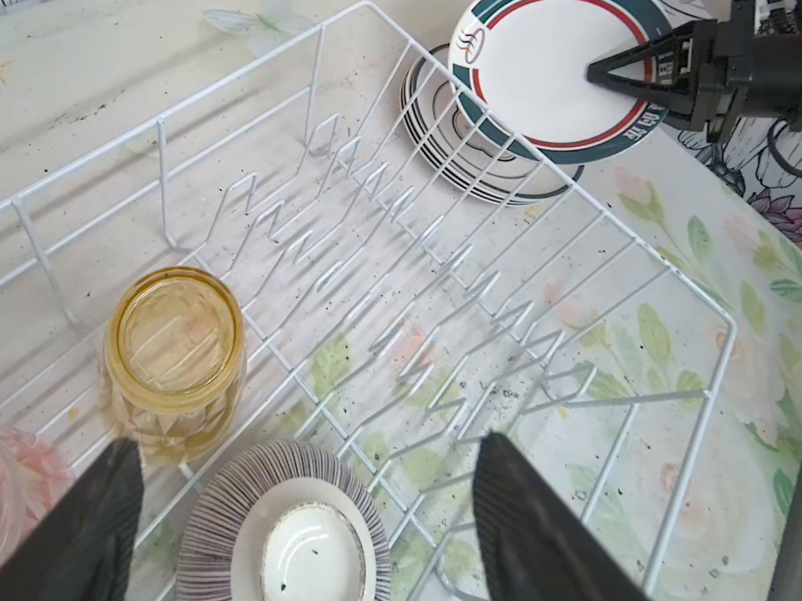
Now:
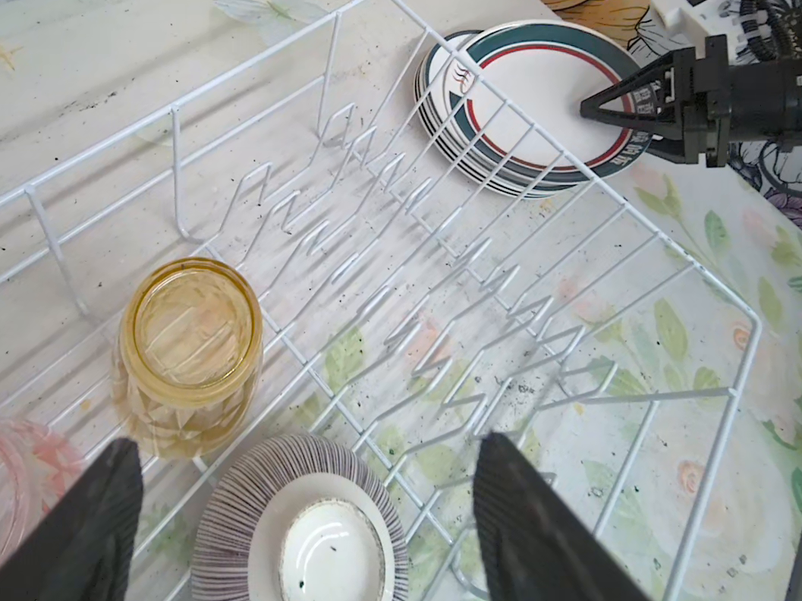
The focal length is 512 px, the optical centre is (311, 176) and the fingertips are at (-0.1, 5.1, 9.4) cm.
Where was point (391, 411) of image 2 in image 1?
[375, 416]
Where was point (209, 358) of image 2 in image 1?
[195, 366]
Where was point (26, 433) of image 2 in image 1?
[13, 441]
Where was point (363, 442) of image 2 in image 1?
[347, 447]
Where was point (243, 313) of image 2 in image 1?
[226, 320]
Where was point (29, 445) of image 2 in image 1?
[15, 453]
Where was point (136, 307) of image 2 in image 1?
[120, 316]
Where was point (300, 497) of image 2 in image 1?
[282, 501]
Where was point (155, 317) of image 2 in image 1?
[141, 326]
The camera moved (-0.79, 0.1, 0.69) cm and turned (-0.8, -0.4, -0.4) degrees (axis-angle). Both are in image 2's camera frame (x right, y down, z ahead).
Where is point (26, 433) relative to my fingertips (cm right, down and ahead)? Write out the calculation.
Same point in image 1: (13, 441)
Lens distortion: small
Without the rotation = (13, 441) rotated by (0.8, 0.4, 0.4) degrees = (18, 429)
Parallax in x = 18 − 26 = -8 px, too small to triangulate
Depth ≈ 20.3 cm
Right of the camera ≈ -11.3 cm
Down from the camera ≈ 9.5 cm
Offset = (right, down, depth) − fingertips = (-11.3, 9.5, 20.3) − (-0.1, 5.1, 9.4) = (-11.2, 4.4, 10.9) cm
Between the fingers? no
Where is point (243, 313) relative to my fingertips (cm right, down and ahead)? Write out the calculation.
Same point in image 1: (226, 320)
Lens distortion: small
Without the rotation = (226, 320) rotated by (0.8, 0.4, 0.4) degrees = (229, 312)
Parallax in x = 229 − 243 = -14 px
Pixels from centre = 229 − 311 = -82 px
Depth = (focal length × move right − pixels from centre × move ahead) / parallax = (512 × (-0.79) − (-82) × 0.69) / (-14) = (-404.48 − (-56.58)) / (-14) = -347.9 / (-14) = 24.8 cm
Right of the camera ≈ -3.3 cm
Down from the camera ≈ 6.2 cm
Offset = (right, down, depth) − fingertips = (-3.3, 6.2, 24.8) − (-0.1, 5.1, 9.4) = (-3.2, 1.1, 15.4) cm
Between the fingers? no
